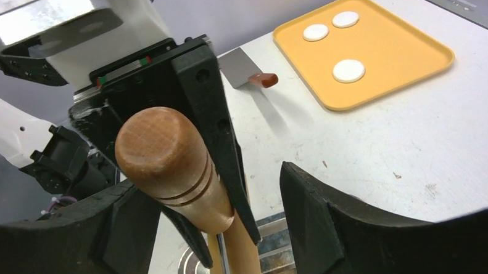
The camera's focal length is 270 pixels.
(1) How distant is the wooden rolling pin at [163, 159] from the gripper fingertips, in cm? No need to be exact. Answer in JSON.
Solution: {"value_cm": 7}
